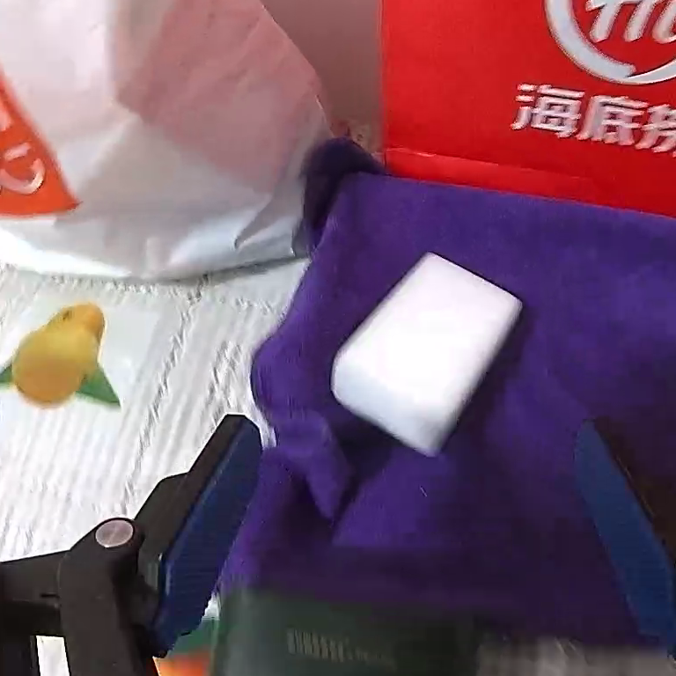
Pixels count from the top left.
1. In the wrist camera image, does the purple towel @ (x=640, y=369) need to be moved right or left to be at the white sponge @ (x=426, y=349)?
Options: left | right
left
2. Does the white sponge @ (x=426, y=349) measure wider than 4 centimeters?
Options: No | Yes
Yes
